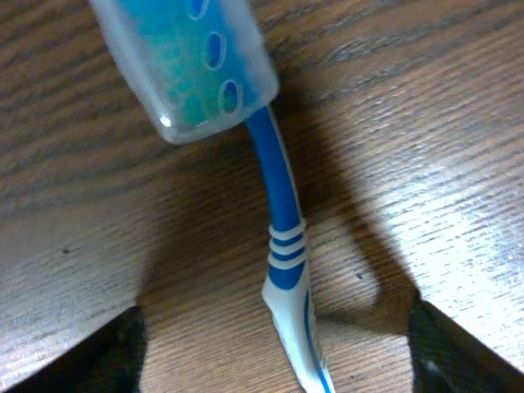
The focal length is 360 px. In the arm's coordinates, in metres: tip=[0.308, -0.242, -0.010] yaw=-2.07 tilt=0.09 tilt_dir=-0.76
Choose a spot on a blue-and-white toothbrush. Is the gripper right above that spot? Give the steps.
Blue-and-white toothbrush: at (185, 43)
Going straight down, the gripper lands at: (262, 322)
Offset right in the picture ≈ -0.013 m
Offset up in the picture ≈ 0.069 m
Picture right, in the arm's axes = (cos(yaw), sin(yaw)) = (cos(-2.07), sin(-2.07)) = (-0.479, -0.878)
Picture up, in the arm's axes = (-sin(yaw), cos(yaw)) = (0.878, -0.479)
Move = offset right · picture right + offset up · picture up = -0.013 · (-0.479, -0.878) + 0.069 · (0.878, -0.479) = (0.067, -0.022) m
Target = tip + move = (0.308, -0.242) + (0.067, -0.022) = (0.375, -0.264) m
Length of the move = √(0.067² + (-0.022)²) = 0.071 m
Lined up (within 0.02 m)? 0.071 ≥ 0.02, so no
